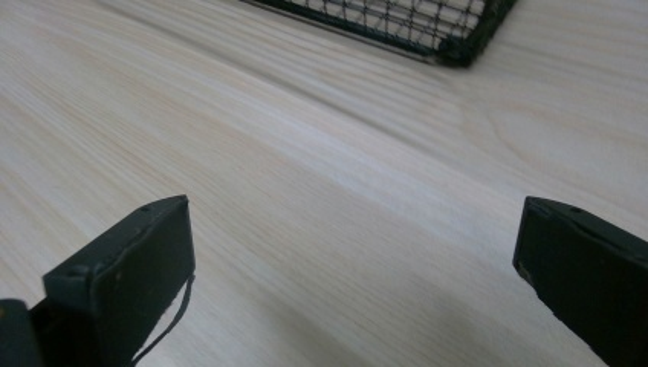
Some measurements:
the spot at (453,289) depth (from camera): 12.1 centimeters
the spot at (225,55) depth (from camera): 20.0 centimeters
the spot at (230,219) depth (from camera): 14.6 centimeters
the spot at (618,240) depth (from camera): 6.3 centimeters
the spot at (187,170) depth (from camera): 16.1 centimeters
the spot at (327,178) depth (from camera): 15.0 centimeters
